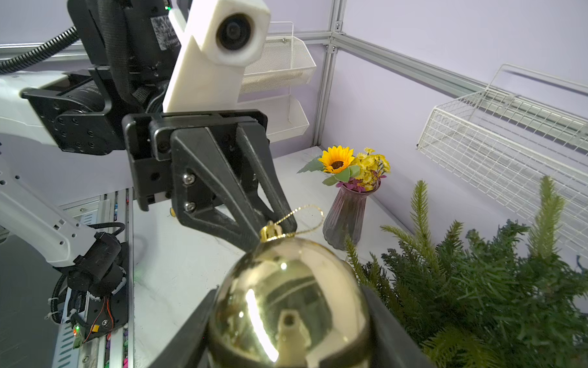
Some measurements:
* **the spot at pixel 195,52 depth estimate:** 4.4 inches.
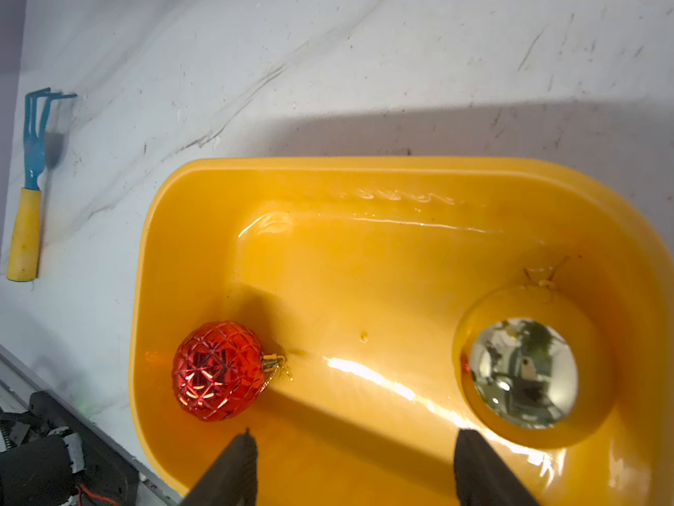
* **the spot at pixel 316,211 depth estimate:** 8.6 inches.
